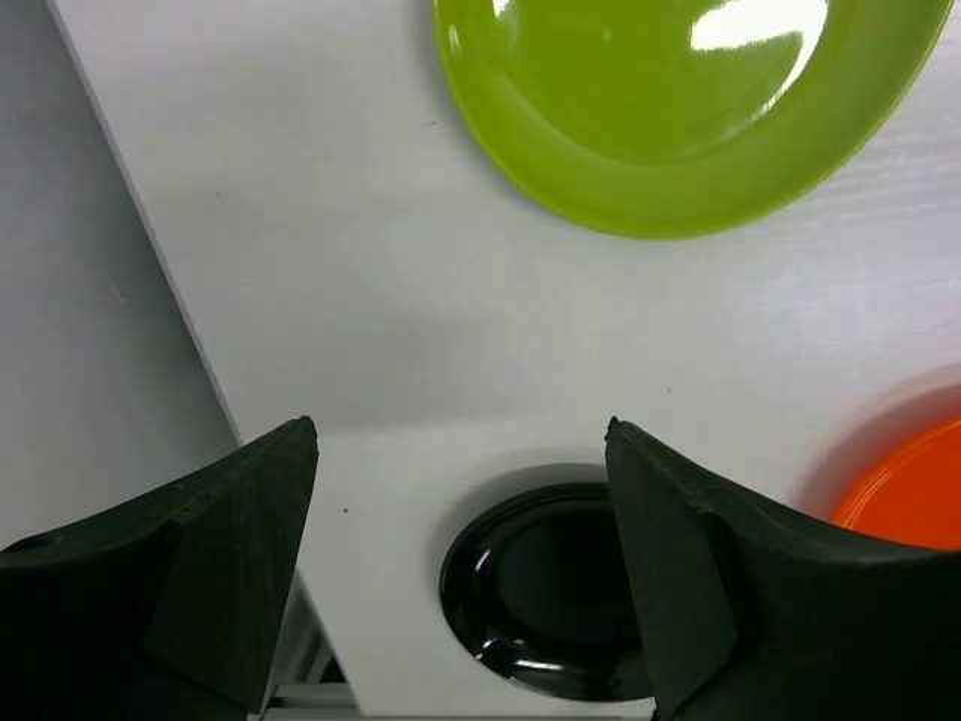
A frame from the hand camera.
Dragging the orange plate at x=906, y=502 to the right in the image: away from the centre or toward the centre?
Away from the centre

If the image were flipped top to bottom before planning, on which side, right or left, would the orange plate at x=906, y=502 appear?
Right

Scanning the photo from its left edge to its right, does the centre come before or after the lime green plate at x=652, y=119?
Before

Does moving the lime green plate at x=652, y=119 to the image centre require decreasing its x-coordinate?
Yes

